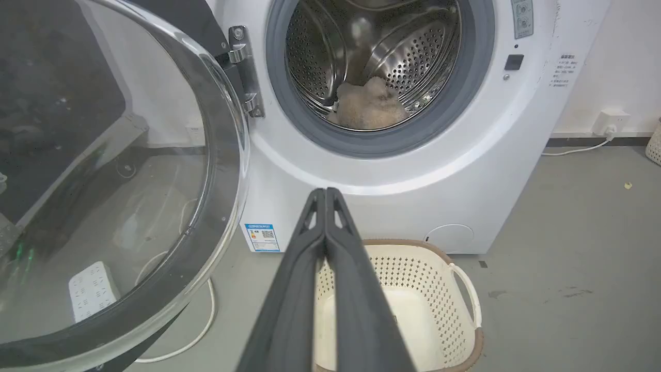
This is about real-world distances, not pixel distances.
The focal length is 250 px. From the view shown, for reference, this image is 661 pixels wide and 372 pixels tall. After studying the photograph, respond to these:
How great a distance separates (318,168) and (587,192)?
0.940 metres

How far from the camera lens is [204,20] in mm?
291

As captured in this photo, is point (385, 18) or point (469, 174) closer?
point (469, 174)

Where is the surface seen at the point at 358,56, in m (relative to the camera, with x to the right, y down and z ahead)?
(0.085, -0.356, 0.723)

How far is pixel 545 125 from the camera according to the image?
0.405 m

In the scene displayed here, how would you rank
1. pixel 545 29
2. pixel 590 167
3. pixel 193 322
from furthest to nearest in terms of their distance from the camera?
pixel 590 167, pixel 193 322, pixel 545 29

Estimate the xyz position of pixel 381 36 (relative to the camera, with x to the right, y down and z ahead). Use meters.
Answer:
(0.147, -0.396, 0.690)

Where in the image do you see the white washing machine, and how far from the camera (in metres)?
[465,155], 0.467 metres

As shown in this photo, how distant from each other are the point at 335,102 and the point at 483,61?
1.360ft

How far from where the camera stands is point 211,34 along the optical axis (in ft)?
1.013

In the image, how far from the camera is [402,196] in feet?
1.706

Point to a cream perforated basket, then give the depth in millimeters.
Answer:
(454, 289), 461 millimeters

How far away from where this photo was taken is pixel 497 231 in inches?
22.54

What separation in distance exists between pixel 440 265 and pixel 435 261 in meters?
0.012

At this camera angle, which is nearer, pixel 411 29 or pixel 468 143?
pixel 468 143

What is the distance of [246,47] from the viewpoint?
14.83 inches

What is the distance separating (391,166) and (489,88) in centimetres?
20.6

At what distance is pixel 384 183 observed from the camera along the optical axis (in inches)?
20.43

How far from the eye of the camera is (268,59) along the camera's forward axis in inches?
15.27
